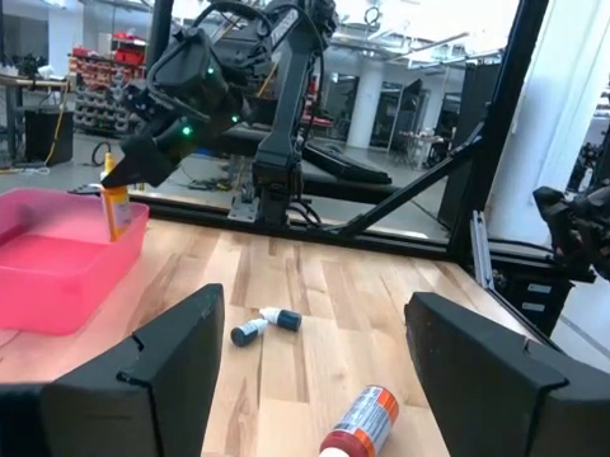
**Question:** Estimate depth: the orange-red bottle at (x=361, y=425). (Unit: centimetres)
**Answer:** 28.5 centimeters

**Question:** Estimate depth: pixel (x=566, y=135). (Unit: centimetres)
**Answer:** 350.7 centimeters

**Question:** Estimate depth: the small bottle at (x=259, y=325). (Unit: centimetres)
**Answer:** 43.4 centimeters

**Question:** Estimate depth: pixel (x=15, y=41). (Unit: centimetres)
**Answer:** 371.0 centimeters

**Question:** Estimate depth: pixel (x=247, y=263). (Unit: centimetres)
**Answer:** 60.2 centimeters

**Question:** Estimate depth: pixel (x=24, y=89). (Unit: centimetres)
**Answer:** 335.5 centimeters

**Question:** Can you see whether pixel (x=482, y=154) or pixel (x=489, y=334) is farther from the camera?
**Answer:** Pixel (x=482, y=154)

